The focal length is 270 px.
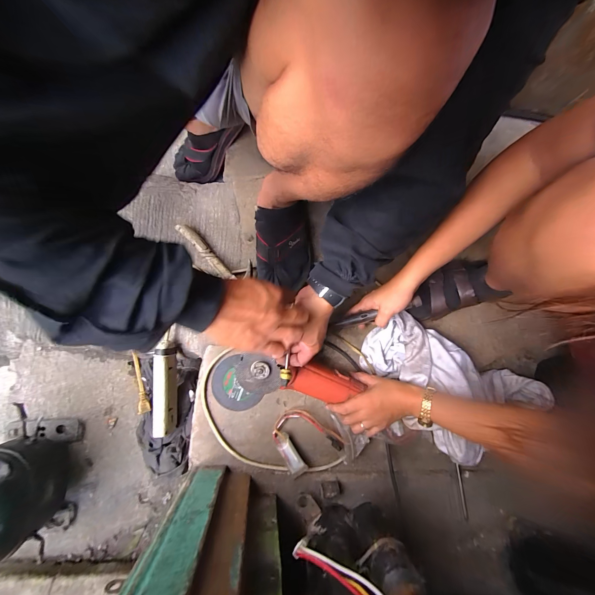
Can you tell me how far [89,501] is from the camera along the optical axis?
54.3 centimetres

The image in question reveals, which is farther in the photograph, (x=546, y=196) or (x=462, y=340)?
(x=462, y=340)

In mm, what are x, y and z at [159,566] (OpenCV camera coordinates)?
(-140, 272, 269)

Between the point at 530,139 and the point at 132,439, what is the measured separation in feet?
2.797

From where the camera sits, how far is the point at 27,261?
0.605 ft

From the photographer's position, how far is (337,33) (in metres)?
0.136

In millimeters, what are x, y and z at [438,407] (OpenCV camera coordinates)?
(226, 176, 429)

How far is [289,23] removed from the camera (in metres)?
0.163

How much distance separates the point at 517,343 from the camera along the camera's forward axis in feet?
1.996

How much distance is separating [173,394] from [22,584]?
1.321ft

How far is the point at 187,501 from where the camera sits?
0.380m

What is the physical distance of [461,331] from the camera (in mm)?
599

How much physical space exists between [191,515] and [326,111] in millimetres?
471

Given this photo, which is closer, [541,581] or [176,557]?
[176,557]

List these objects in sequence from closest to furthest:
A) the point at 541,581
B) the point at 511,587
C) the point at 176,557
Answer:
the point at 176,557, the point at 541,581, the point at 511,587

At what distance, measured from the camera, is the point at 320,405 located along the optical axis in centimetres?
53.0

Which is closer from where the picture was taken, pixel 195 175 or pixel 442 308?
pixel 442 308

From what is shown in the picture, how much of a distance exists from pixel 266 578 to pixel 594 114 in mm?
619

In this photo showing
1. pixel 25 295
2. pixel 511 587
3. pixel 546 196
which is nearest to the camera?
pixel 25 295

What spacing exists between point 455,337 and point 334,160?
0.536 metres

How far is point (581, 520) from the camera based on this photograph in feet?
1.886

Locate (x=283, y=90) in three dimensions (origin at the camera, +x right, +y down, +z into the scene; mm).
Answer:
(-10, -153, 197)

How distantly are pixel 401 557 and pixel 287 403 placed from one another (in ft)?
0.902
